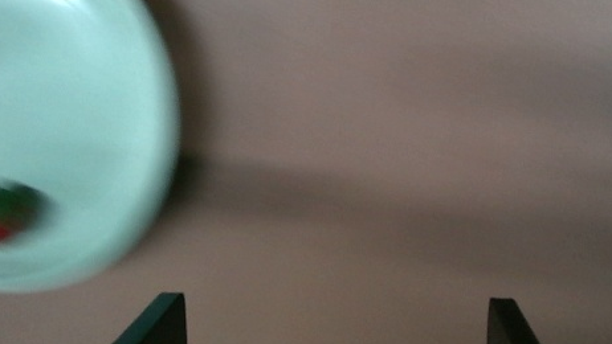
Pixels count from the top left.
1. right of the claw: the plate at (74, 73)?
no
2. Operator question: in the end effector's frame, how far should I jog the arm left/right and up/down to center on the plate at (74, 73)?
It's 13.8 cm to the left and 8.4 cm up in the gripper's frame.
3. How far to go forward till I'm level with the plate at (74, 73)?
Estimated 9.9 cm.
